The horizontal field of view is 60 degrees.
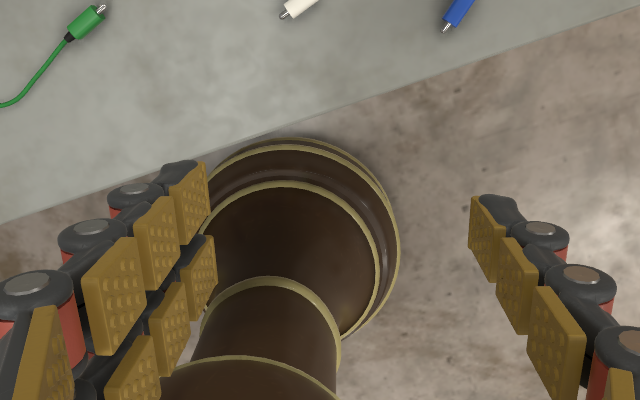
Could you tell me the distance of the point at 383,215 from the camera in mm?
1287

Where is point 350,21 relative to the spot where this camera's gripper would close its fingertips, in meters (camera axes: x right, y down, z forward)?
(0.020, -0.162, 0.293)

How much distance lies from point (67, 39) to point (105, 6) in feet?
0.143

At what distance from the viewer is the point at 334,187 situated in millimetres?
1219

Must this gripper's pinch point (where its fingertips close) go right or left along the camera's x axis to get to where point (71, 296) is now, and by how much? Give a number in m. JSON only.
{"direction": "left", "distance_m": 0.053}

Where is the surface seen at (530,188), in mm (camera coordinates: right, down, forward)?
(538, -29, 1412)

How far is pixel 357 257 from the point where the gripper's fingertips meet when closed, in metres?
1.049

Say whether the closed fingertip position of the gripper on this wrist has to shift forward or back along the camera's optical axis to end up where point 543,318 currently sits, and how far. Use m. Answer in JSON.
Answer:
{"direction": "back", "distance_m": 0.052}

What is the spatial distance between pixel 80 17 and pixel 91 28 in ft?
0.037

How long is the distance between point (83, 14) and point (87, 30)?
0.50 inches

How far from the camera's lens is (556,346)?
112mm

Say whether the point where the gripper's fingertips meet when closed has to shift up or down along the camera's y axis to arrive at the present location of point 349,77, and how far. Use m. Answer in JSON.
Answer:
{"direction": "up", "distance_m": 0.119}

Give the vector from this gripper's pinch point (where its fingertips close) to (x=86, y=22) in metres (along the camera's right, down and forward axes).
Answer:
(-0.198, -0.159, 0.286)

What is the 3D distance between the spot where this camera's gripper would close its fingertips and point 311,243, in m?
0.947

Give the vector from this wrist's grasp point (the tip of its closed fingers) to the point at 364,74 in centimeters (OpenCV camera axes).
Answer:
(3.3, -12.1, 30.6)

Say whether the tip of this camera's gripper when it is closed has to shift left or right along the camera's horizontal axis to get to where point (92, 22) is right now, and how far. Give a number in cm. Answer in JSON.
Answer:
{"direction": "left", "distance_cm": 19.3}

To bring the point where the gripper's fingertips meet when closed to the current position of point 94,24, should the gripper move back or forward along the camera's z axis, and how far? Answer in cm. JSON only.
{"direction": "forward", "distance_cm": 28.9}

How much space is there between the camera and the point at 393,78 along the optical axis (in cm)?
47.5

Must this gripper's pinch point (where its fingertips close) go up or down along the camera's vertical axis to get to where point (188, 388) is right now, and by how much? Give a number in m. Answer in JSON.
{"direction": "down", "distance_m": 0.179}

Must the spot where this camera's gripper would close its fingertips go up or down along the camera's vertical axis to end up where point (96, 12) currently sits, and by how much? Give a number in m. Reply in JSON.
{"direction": "up", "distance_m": 0.167}
